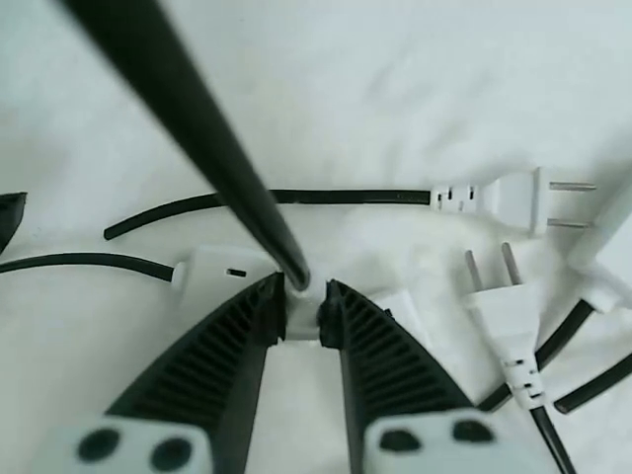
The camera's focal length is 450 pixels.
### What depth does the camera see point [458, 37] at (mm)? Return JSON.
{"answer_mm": 175}

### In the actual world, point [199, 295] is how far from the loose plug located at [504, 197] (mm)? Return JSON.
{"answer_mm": 114}

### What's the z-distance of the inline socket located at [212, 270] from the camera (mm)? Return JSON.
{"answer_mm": 147}

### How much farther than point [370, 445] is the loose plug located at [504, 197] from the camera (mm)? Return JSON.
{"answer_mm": 91}

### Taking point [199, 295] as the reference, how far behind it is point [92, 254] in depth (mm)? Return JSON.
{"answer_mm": 40}

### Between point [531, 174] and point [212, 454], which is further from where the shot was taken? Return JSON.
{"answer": "point [531, 174]"}

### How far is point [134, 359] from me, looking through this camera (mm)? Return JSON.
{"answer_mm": 180}

